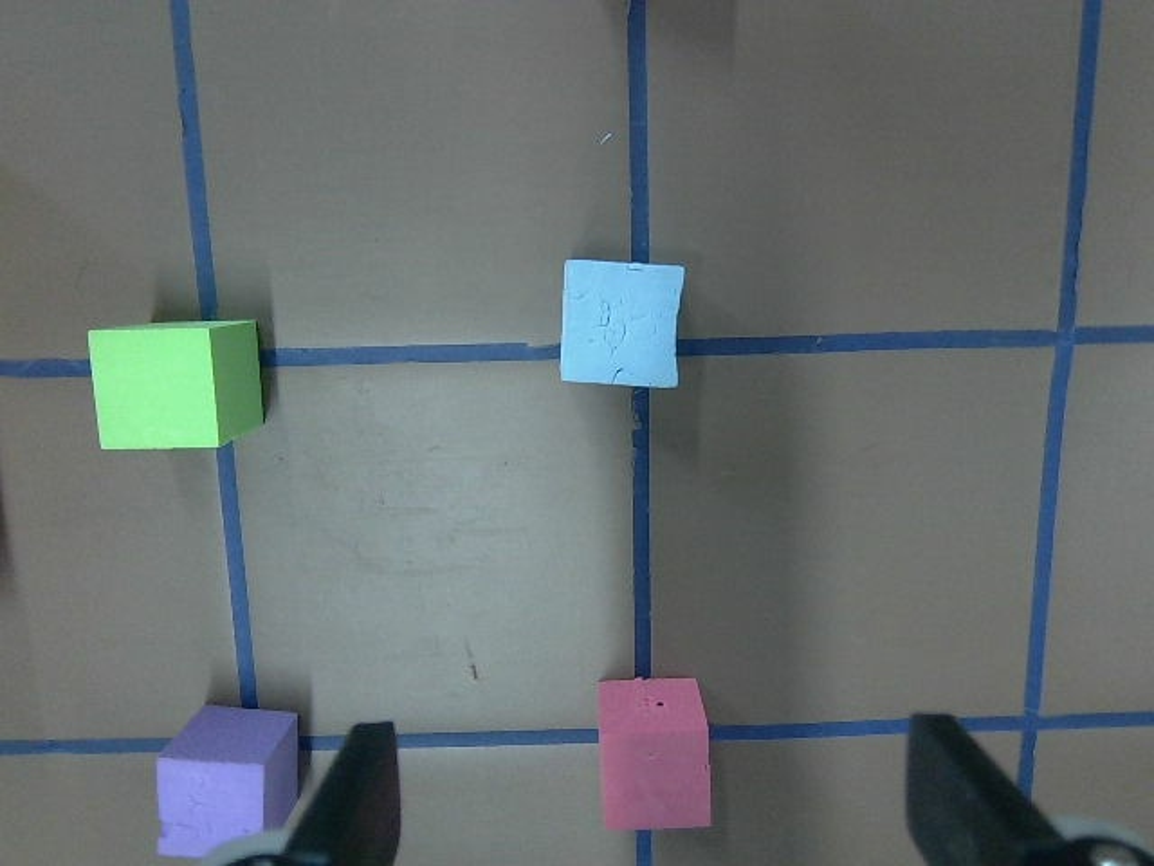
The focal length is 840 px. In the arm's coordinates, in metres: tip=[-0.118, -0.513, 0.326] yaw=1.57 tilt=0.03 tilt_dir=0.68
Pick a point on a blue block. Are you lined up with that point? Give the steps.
Blue block: pixel (619, 311)
Spot straight below the gripper: (598, 460)
Error right in the image ≈ 0.010 m
Error up in the image ≈ 0.085 m
Image right, in the arm's axes = (cos(yaw), sin(yaw)) = (cos(1.57), sin(1.57)) = (0.001, 1.000)
Image up, in the arm's axes = (-sin(yaw), cos(yaw)) = (-1.000, 0.001)
Move = error right × image right + error up × image up = 0.010 × (0.001, 1.000) + 0.085 × (-1.000, 0.001) = (-0.085, 0.010) m
New position = tip + move = (-0.118, -0.513) + (-0.085, 0.010) = (-0.203, -0.503) m
Length of the move = √((-0.085)² + 0.010²) = 0.086 m
Lined up (within 0.02 m)? 0.086 ≥ 0.02, so no
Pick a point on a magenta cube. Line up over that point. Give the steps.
Magenta cube: pixel (651, 720)
Spot straight below the gripper: (598, 460)
Error right in the image ≈ 0.027 m
Error up in the image ≈ -0.142 m
Image right, in the arm's axes = (cos(yaw), sin(yaw)) = (cos(1.57), sin(1.57)) = (0.001, 1.000)
Image up, in the arm's axes = (-sin(yaw), cos(yaw)) = (-1.000, 0.001)
Move = error right × image right + error up × image up = 0.027 × (0.001, 1.000) + (-0.142) × (-1.000, 0.001) = (0.142, 0.027) m
New position = tip + move = (-0.118, -0.513) + (0.142, 0.027) = (0.024, -0.486) m
Length of the move = √(0.142² + 0.027²) = 0.145 m
Lined up already (within 0.02 m)? 0.145 ≥ 0.02, so no
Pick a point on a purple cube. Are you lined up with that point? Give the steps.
Purple cube: pixel (226, 774)
Spot straight below the gripper: (598, 460)
Error right in the image ≈ -0.208 m
Error up in the image ≈ -0.163 m
Image right, in the arm's axes = (cos(yaw), sin(yaw)) = (cos(1.57), sin(1.57)) = (0.001, 1.000)
Image up, in the arm's axes = (-sin(yaw), cos(yaw)) = (-1.000, 0.001)
Move = error right × image right + error up × image up = -0.208 × (0.001, 1.000) + (-0.163) × (-1.000, 0.001) = (0.163, -0.208) m
New position = tip + move = (-0.118, -0.513) + (0.163, -0.208) = (0.045, -0.721) m
Length of the move = √(0.163² + (-0.208)²) = 0.264 m
Lined up (within 0.02 m)? 0.264 ≥ 0.02, so no
